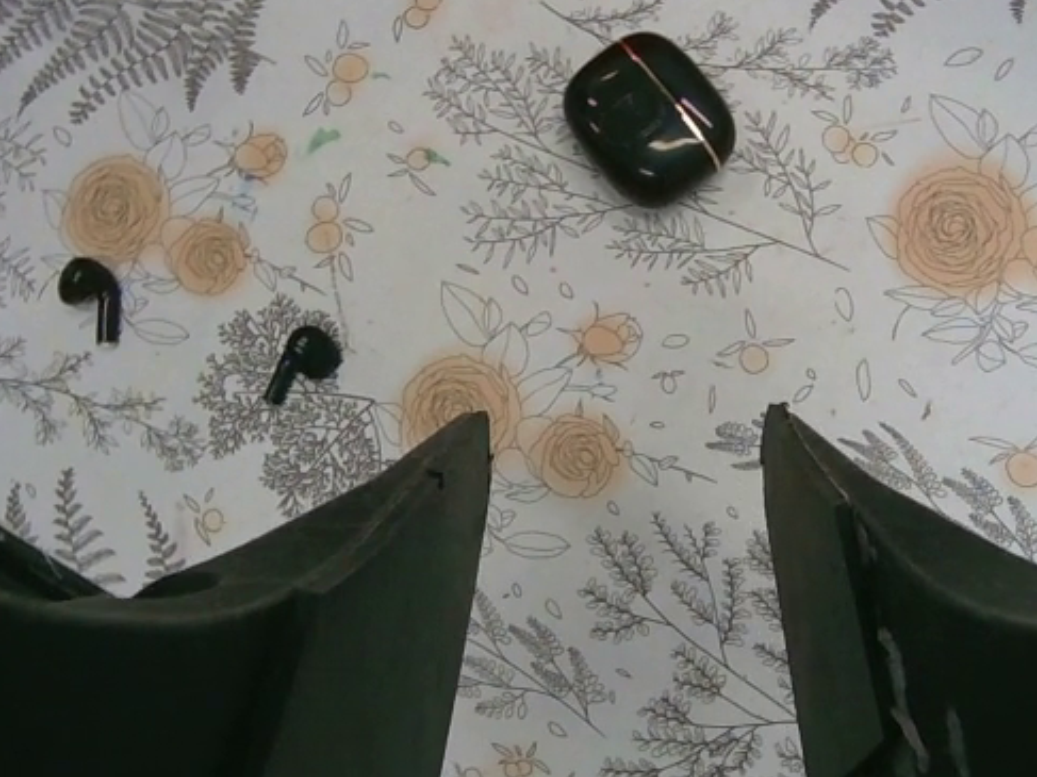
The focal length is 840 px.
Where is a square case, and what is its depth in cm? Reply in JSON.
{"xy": [648, 118], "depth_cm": 25.6}
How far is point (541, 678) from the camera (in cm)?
26.2
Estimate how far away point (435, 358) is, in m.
0.277
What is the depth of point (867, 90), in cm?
27.4
